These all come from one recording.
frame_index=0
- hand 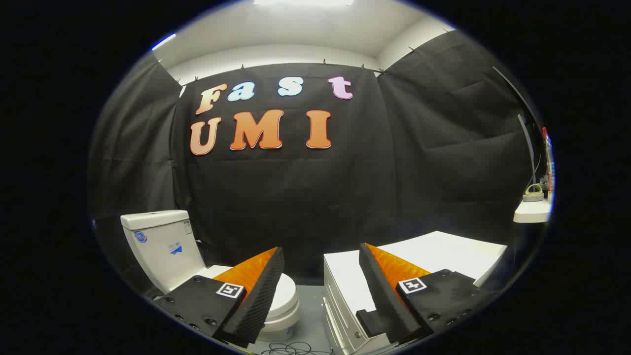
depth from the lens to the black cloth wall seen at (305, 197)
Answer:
114.3 centimetres.
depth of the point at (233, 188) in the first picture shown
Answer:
111.4 centimetres.
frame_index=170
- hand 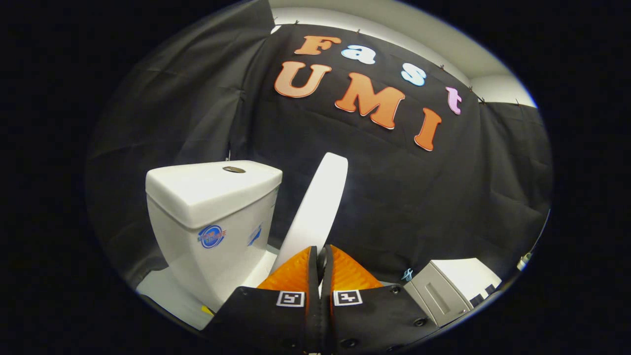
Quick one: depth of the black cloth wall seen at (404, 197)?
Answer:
100.1 centimetres.
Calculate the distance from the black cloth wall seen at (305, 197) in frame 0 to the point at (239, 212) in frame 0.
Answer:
55.2 centimetres.
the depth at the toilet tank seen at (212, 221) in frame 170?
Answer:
18.3 centimetres.
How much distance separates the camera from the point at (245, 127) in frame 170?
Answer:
106.5 centimetres.
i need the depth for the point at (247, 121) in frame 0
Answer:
112.2 centimetres.
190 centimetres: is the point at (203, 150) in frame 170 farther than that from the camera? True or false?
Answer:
False.
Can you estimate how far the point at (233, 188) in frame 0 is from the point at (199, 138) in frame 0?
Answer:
66.2 centimetres.
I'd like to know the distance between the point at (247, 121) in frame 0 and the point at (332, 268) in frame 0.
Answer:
127.7 centimetres.
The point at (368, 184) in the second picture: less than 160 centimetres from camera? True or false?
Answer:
True.
